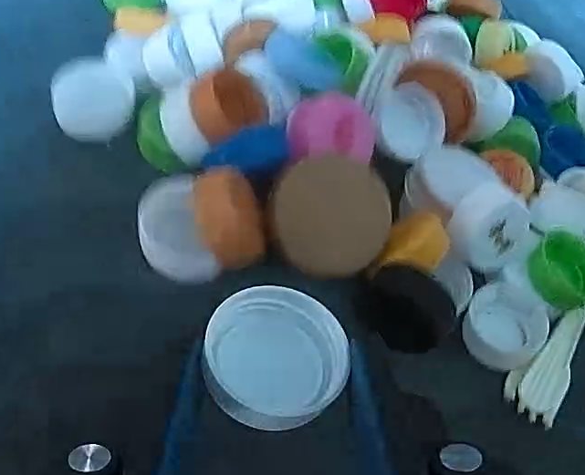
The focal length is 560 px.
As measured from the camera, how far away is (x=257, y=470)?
0.14m

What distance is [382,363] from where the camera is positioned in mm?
109

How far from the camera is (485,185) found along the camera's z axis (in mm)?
193

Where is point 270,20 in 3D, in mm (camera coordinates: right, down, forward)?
(-8, -89, 217)

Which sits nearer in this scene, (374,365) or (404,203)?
(374,365)

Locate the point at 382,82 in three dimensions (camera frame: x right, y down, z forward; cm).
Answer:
(3.3, -5.6, 19.8)

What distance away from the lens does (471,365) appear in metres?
0.17

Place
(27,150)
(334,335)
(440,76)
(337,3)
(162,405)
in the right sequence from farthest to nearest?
(337,3), (440,76), (27,150), (334,335), (162,405)

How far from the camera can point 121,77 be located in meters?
0.20

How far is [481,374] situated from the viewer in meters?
0.17

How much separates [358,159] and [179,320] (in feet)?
0.24

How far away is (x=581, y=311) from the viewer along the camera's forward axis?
197 millimetres

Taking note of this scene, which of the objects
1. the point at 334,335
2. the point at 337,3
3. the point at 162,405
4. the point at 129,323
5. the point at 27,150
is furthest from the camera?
the point at 337,3

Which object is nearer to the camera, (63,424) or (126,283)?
(63,424)

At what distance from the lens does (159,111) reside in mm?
188

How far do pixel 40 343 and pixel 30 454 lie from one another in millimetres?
33

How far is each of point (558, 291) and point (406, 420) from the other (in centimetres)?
12.5

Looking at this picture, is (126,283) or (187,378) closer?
(187,378)

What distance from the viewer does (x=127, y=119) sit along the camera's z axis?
199 millimetres

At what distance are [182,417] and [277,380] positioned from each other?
26mm

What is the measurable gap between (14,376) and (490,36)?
0.25m

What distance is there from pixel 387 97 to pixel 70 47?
0.14 m

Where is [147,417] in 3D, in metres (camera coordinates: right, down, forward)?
(-0.024, 0.031, 0.090)
